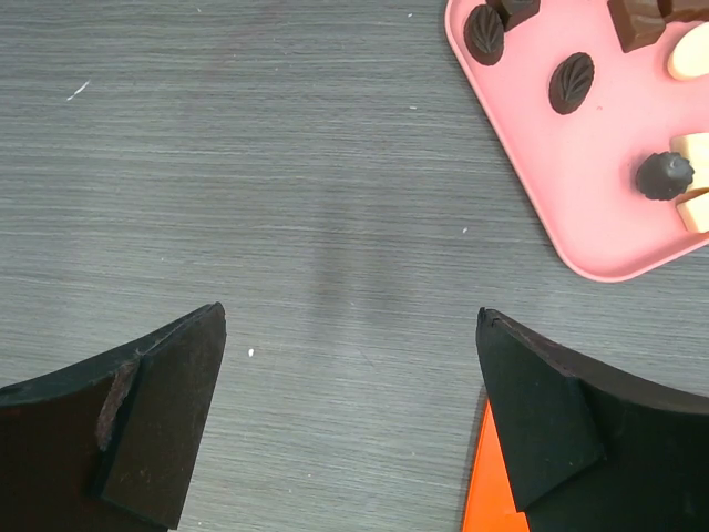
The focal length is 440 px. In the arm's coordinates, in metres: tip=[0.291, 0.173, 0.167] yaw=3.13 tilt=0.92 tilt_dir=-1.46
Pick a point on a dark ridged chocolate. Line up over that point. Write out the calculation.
Dark ridged chocolate: at (483, 30)
Spot straight below the gripper: (386, 299)
Error right in the image ≈ 0.062 m
Error up in the image ≈ 0.172 m
Image right, in the arm's axes = (cos(yaw), sin(yaw)) = (cos(3.13), sin(3.13)) = (-1.000, 0.012)
Image up, in the arm's axes = (-sin(yaw), cos(yaw)) = (-0.012, -1.000)
Move = error right · image right + error up · image up = 0.062 · (-1.000, 0.012) + 0.172 · (-0.012, -1.000) = (-0.064, -0.171) m
New position = tip + move = (0.291, 0.173) + (-0.064, -0.171) = (0.227, 0.002) m
Length of the move = √((-0.064)² + (-0.171)²) = 0.183 m
Lined up already (within 0.02 m)? 0.183 ≥ 0.02, so no
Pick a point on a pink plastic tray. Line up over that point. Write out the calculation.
Pink plastic tray: at (574, 161)
Spot straight below the gripper: (386, 299)
Error right in the image ≈ 0.122 m
Error up in the image ≈ 0.091 m
Image right, in the arm's axes = (cos(yaw), sin(yaw)) = (cos(3.13), sin(3.13)) = (-1.000, 0.012)
Image up, in the arm's axes = (-sin(yaw), cos(yaw)) = (-0.012, -1.000)
Move = error right · image right + error up · image up = 0.122 · (-1.000, 0.012) + 0.091 · (-0.012, -1.000) = (-0.123, -0.090) m
New position = tip + move = (0.291, 0.173) + (-0.123, -0.090) = (0.168, 0.083) m
Length of the move = √((-0.123)² + (-0.090)²) = 0.152 m
Lined up already (within 0.02 m)? 0.152 ≥ 0.02, so no
